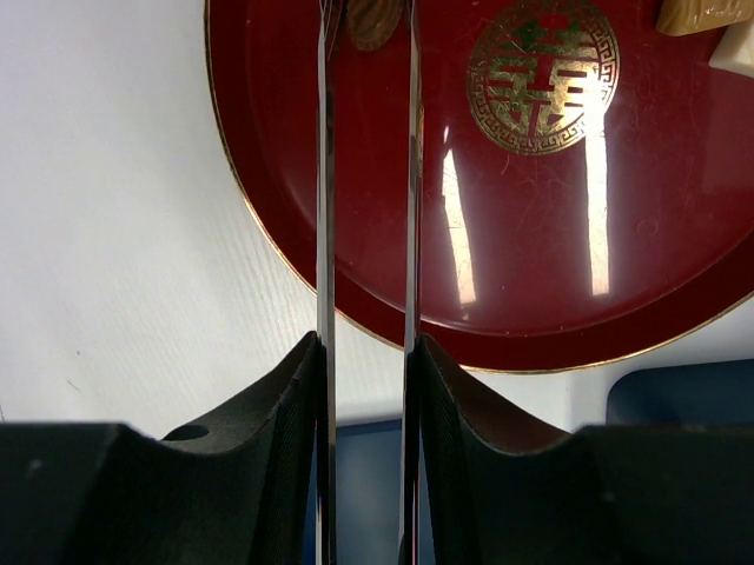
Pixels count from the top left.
1. If the image were flipped top to bottom before planning, on which side, left or right, would the tan chocolate at (681, 17) appear?
right
2. If I push the tan chocolate at (681, 17) from its left side, will it move toward the centre or away from the centre of the photo?
away from the centre
